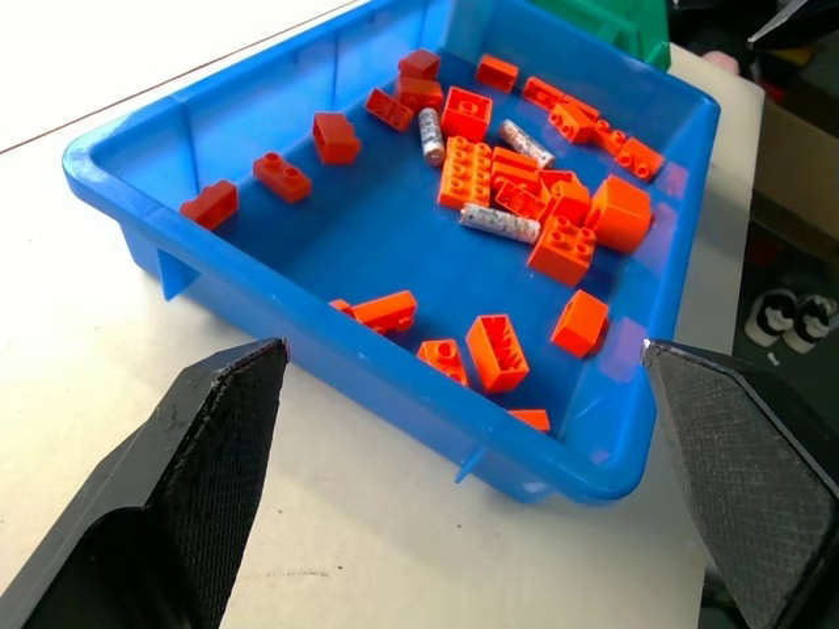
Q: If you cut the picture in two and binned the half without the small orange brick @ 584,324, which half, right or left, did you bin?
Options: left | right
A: left
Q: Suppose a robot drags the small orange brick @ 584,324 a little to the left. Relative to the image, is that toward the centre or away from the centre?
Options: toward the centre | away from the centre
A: toward the centre
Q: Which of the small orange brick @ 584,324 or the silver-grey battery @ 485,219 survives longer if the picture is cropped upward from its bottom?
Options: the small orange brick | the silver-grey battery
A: the silver-grey battery
